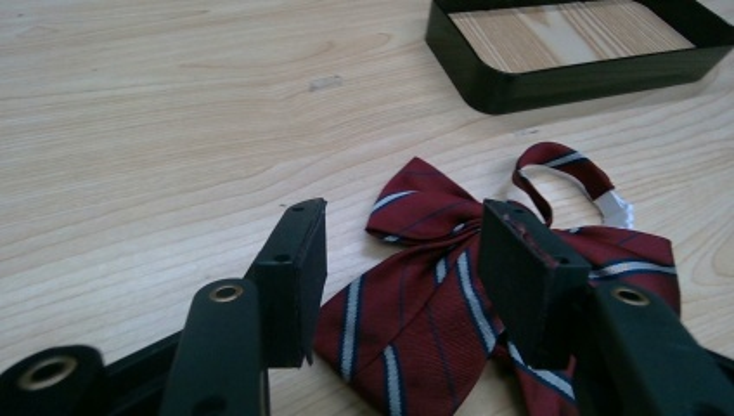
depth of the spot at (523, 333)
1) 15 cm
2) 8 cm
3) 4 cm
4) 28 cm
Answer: 2
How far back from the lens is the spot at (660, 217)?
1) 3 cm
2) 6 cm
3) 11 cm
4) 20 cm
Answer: 4
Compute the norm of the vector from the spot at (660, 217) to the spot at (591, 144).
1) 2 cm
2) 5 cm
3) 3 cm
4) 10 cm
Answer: 2
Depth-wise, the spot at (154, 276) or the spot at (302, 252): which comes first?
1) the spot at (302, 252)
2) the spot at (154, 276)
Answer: 1
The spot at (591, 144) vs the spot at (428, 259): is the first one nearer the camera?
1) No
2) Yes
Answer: 1
